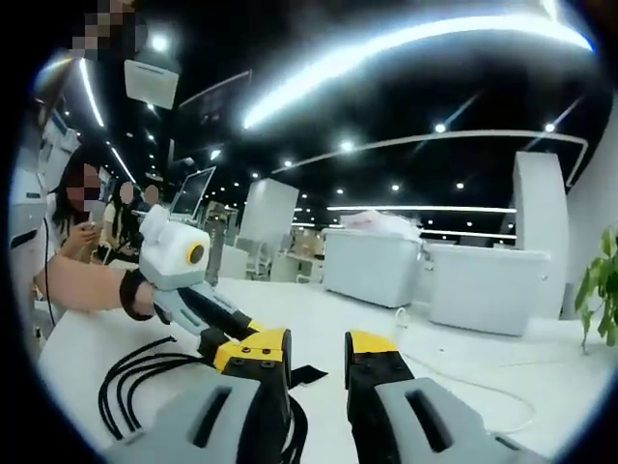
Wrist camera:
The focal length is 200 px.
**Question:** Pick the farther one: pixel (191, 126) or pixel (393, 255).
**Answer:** pixel (191, 126)

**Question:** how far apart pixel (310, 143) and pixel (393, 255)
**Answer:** 367.5 cm

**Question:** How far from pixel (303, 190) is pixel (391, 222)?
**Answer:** 535.0 cm

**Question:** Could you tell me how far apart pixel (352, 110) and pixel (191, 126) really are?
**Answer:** 255.8 cm

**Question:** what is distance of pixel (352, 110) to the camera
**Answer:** 270.1 cm

